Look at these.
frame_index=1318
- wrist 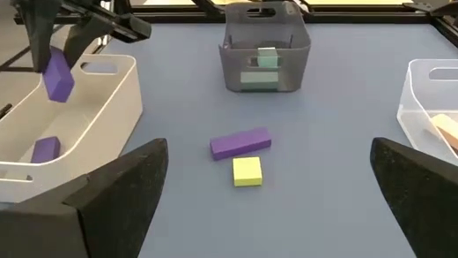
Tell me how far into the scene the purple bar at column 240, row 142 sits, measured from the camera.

Around 35.4 centimetres.

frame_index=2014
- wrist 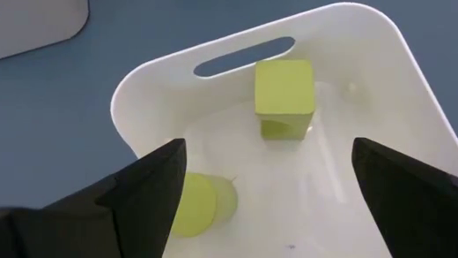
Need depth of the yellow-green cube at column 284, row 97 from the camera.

14.1 centimetres or so.

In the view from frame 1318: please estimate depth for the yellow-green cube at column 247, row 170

32.0 centimetres.

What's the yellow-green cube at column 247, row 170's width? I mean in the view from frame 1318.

3.3 centimetres or so.

